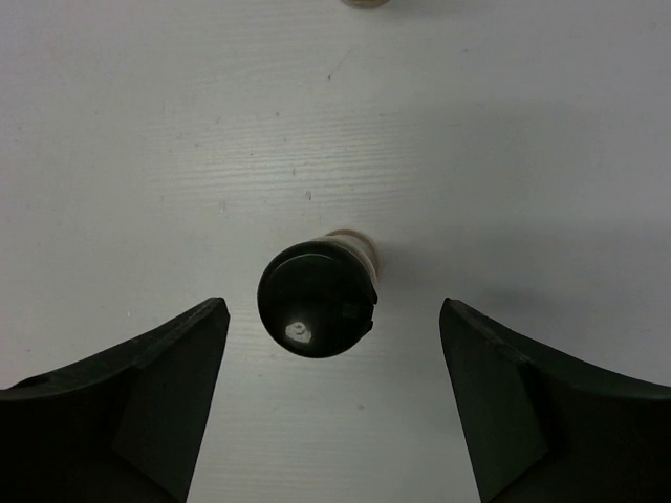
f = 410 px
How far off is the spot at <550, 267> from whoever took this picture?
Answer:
The camera is 0.226 m from the spot at <550, 267>.
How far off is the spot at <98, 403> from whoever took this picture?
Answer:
The camera is 0.071 m from the spot at <98, 403>.
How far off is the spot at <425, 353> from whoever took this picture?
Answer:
The camera is 0.240 m from the spot at <425, 353>.
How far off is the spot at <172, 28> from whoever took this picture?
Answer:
The camera is 0.241 m from the spot at <172, 28>.
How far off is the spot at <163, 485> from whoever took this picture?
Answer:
The camera is 0.097 m from the spot at <163, 485>.
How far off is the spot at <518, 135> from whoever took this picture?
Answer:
The camera is 0.222 m from the spot at <518, 135>.
